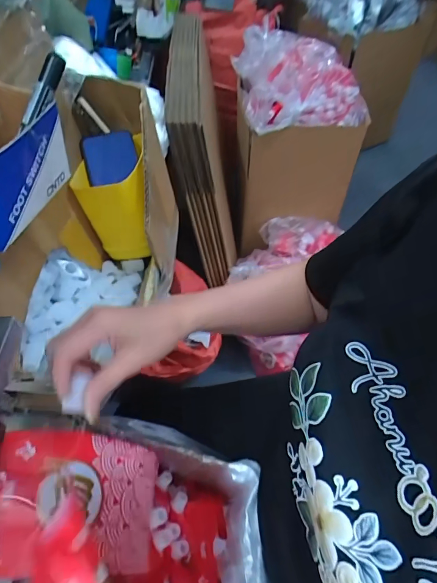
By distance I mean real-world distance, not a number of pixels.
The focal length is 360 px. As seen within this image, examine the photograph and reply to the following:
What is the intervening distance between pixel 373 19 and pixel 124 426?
2.102 metres

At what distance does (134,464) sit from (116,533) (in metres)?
0.067

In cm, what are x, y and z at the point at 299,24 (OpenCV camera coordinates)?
(40.9, -134.8, 183.3)

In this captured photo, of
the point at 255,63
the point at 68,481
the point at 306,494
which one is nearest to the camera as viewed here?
the point at 306,494

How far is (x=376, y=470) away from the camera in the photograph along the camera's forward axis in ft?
0.743

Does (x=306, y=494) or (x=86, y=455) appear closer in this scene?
(x=306, y=494)

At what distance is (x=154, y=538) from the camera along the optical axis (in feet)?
1.623

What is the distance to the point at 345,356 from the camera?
0.904 feet

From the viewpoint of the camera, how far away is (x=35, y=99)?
11.44 inches

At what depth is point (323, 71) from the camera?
1.188 m

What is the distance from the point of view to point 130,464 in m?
0.401

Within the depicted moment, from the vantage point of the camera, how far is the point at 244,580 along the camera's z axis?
0.402 metres

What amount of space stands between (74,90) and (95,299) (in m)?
0.306

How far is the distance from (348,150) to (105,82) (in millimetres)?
937

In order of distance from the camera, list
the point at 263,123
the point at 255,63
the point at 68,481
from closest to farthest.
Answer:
1. the point at 68,481
2. the point at 263,123
3. the point at 255,63

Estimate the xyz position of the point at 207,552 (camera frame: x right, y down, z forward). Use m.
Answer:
(-0.015, 0.362, 0.504)

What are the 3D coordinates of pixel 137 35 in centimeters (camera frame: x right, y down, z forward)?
(-24.9, -78.6, 111.5)

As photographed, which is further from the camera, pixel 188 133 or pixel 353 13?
pixel 353 13

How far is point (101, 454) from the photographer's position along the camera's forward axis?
376mm

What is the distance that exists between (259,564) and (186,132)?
0.745 m

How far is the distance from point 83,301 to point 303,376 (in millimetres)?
323

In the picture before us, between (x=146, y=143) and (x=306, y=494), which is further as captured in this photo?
(x=146, y=143)

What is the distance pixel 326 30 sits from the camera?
1.840 meters
